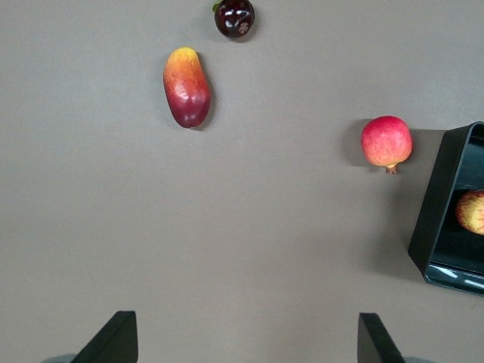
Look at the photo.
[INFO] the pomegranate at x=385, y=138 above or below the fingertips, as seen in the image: Above.
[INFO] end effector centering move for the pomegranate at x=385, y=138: 0.178 m to the right / 0.104 m up.
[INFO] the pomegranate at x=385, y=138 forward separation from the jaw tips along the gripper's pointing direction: 0.398 m.
